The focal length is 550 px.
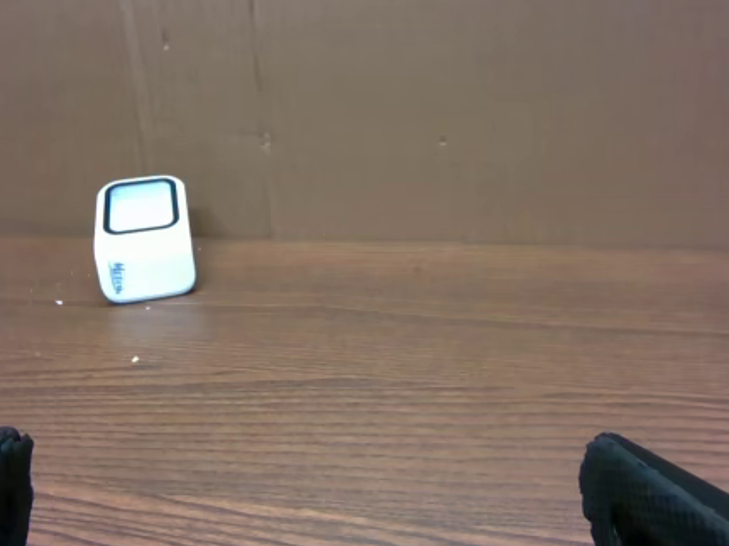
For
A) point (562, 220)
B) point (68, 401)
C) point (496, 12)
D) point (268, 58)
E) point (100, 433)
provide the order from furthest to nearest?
point (562, 220) > point (268, 58) > point (496, 12) > point (68, 401) > point (100, 433)

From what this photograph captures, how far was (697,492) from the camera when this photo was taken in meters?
0.075

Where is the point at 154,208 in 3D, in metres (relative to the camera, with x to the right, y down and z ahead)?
(-0.209, -0.064, 0.530)

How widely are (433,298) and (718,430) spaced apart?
232mm

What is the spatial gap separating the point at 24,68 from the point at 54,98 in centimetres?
4.6

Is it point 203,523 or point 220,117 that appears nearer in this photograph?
point 203,523

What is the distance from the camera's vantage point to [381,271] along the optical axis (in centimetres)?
56.8

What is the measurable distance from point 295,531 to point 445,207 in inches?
15.86

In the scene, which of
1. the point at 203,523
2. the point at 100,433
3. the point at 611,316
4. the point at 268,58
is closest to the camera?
the point at 203,523

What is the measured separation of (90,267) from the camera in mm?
580

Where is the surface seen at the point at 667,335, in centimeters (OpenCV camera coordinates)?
(24.2, 5.0, 46.1)

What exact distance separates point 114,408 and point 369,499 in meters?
0.195

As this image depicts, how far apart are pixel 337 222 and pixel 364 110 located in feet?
0.429

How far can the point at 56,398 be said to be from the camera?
0.389 m

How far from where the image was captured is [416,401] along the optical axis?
388 millimetres

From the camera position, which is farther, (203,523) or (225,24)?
(225,24)

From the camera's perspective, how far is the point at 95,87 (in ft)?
1.931

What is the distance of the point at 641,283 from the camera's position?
54.1cm

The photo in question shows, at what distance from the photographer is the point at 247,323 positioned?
0.479 m

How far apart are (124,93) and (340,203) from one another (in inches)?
10.74

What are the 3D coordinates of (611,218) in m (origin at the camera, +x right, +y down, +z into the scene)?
(0.260, -0.058, 0.601)

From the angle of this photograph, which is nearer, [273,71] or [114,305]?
[114,305]

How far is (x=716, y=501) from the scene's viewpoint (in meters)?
0.072
